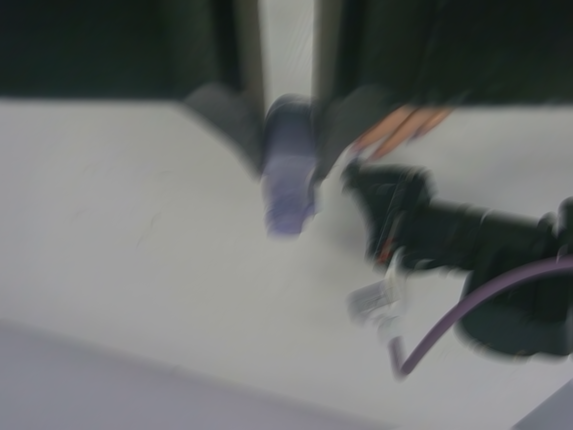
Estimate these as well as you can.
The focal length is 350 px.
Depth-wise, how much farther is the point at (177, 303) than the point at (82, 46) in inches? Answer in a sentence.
The point at (177, 303) sits 20.3 inches further back.
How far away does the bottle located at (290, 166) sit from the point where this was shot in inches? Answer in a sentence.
It's roughly 4.6 inches from the lens.
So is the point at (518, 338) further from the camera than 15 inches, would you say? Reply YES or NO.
NO
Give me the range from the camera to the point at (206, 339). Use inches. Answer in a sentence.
I'd say 23.2 inches.
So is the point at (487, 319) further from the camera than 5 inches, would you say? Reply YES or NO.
YES
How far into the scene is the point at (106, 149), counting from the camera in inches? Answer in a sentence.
It's 16.9 inches away.
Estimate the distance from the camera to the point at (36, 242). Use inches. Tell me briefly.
Close to 19.4 inches.
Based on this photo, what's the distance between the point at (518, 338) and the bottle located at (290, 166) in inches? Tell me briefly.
9.2 inches or so.
